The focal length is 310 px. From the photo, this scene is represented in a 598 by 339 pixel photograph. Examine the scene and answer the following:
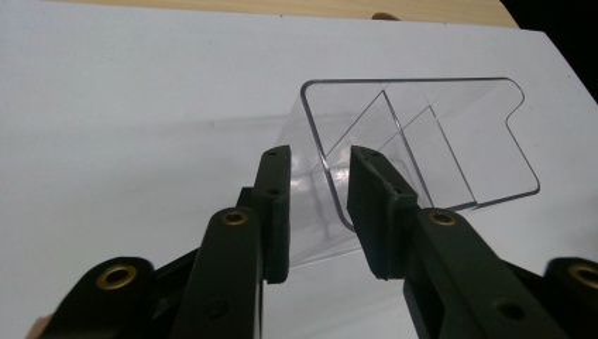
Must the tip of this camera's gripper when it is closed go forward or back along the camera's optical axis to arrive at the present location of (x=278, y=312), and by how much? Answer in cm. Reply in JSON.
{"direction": "forward", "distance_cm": 6.4}

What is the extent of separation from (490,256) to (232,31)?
25.3cm

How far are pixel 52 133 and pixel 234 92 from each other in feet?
0.380

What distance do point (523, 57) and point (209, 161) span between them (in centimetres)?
40.7

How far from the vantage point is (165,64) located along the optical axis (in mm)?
223

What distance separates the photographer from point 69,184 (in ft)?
0.562

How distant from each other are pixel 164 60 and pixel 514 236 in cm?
31.4

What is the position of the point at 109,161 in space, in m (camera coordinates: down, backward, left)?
(-0.005, -0.183, 0.114)

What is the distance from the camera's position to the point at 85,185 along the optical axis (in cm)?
17.4

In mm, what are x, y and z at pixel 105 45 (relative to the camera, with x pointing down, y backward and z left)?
(-87, -214, 137)

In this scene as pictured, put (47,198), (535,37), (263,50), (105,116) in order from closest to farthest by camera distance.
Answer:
(47,198)
(105,116)
(263,50)
(535,37)

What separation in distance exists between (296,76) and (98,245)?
7.21 inches

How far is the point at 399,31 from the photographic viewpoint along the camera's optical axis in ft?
1.056

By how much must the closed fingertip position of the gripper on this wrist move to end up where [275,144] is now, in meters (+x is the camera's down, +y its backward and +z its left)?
(-0.025, -0.107, 0.026)

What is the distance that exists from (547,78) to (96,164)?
486 mm

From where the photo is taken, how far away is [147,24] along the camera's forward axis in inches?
9.16

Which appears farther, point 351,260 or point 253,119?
point 253,119

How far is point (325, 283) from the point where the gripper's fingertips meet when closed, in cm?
10.2

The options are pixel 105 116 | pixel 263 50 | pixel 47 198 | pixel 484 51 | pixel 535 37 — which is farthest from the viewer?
pixel 535 37

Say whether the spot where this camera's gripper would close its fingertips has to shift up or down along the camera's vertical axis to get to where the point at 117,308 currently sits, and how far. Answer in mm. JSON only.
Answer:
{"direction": "down", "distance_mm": 16}

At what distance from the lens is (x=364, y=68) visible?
0.283m

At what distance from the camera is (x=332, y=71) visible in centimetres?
26.9

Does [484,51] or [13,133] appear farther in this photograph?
[484,51]

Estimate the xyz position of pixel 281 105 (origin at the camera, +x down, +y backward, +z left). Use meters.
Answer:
(-0.050, -0.239, 0.014)

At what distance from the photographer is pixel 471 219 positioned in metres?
0.250

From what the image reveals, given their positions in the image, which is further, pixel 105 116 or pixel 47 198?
pixel 105 116

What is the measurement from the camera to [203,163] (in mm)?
201
